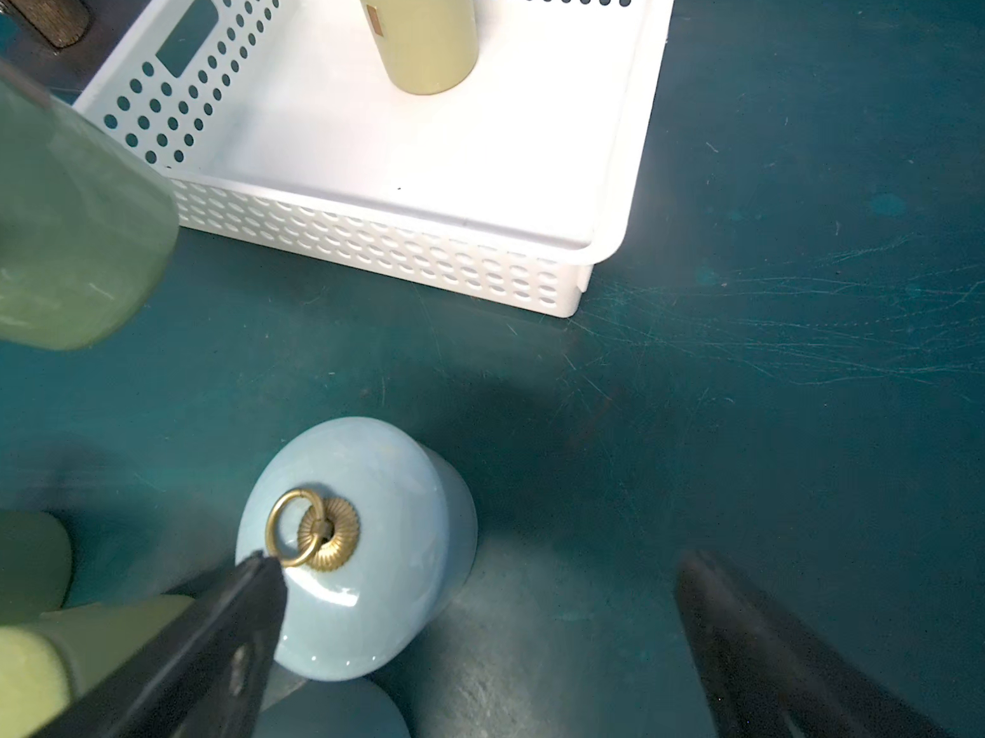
The lateral offset of the green tea canister seen at (15, 213) from the gripper fingertips is 0.134 m to the left.
The lateral move that lines the hand up with the pale blue canister seen at (354, 549) is 0.042 m to the left.
The forward distance from the fingertips along the tool axis to the pale blue canister seen at (354, 549) is 0.041 m.
In the eye-in-hand camera, the up/down gap between the gripper's aim and the green tea canister seen at (15, 213) is 0.065 m up.
To be level with the green tea canister seen at (15, 213), the gripper must still advance 0.064 m.
